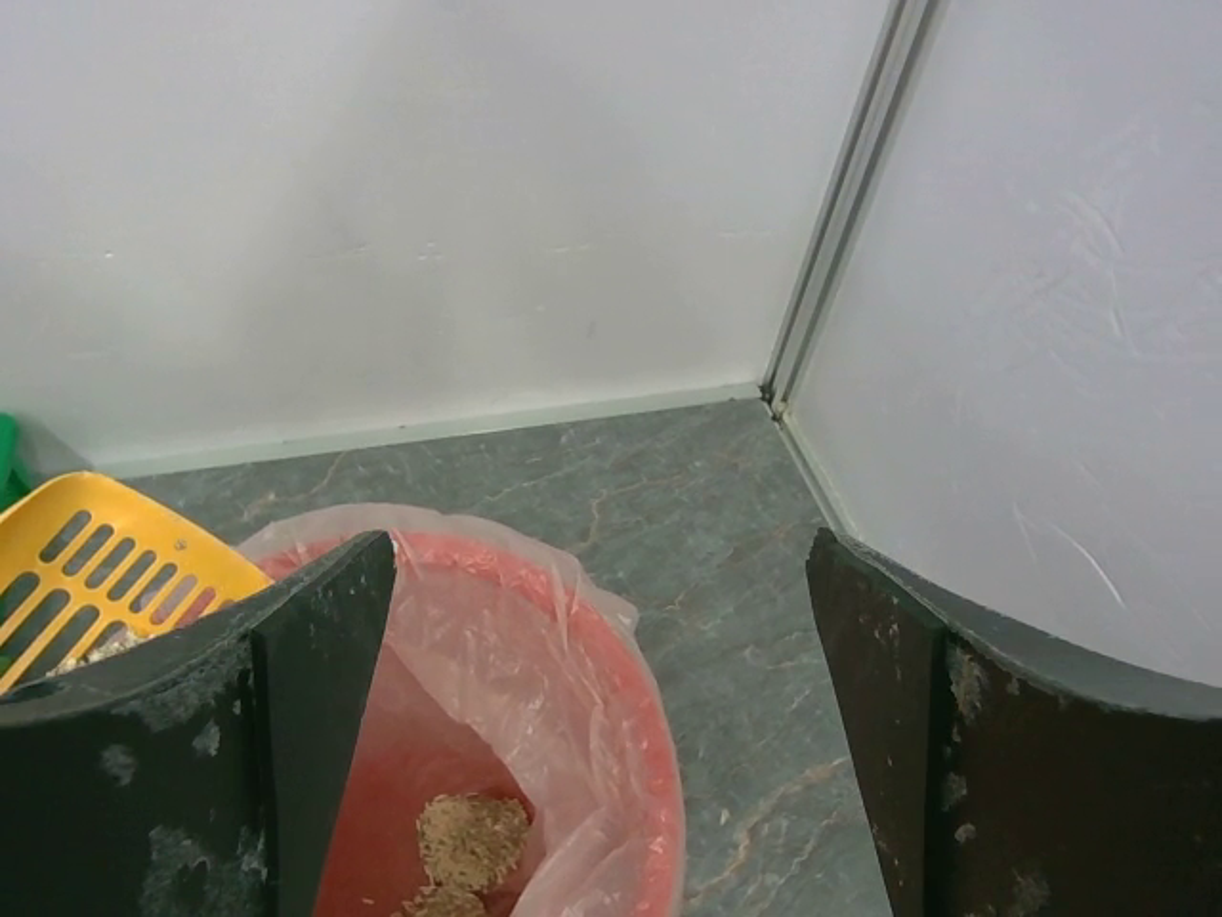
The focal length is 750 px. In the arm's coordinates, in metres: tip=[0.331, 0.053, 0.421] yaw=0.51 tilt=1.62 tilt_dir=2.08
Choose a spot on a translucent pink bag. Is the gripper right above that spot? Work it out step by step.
Translucent pink bag: pixel (516, 688)
Spot straight below the gripper: (565, 847)
Offset right in the picture ≈ -0.026 m
Offset up in the picture ≈ 0.086 m
Picture right, in the arm's axes = (cos(yaw), sin(yaw)) = (cos(0.51), sin(0.51)) = (0.873, 0.488)
Picture up, in the arm's axes = (-sin(yaw), cos(yaw)) = (-0.488, 0.873)
Move = offset right × picture right + offset up × picture up = -0.026 × (0.873, 0.488) + 0.086 × (-0.488, 0.873) = (-0.065, 0.062) m
Goal = tip + move = (0.331, 0.053) + (-0.065, 0.062) = (0.266, 0.115) m
Length of the move = √((-0.065)² + 0.062²) = 0.090 m
Lined up (within 0.02 m)? 0.090 ≥ 0.02, so no
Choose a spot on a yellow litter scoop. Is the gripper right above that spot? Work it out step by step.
Yellow litter scoop: pixel (100, 562)
Spot straight below the gripper: (565, 847)
Offset right in the picture ≈ -0.159 m
Offset up in the picture ≈ 0.056 m
Picture right, in the arm's axes = (cos(yaw), sin(yaw)) = (cos(0.51), sin(0.51)) = (0.873, 0.488)
Picture up, in the arm's axes = (-sin(yaw), cos(yaw)) = (-0.488, 0.873)
Move = offset right × picture right + offset up × picture up = -0.159 × (0.873, 0.488) + 0.056 × (-0.488, 0.873) = (-0.166, -0.029) m
Goal = tip + move = (0.331, 0.053) + (-0.166, -0.029) = (0.165, 0.024) m
Length of the move = √((-0.166)² + (-0.029)²) = 0.169 m
Lined up (within 0.02 m)? 0.169 ≥ 0.02, so no
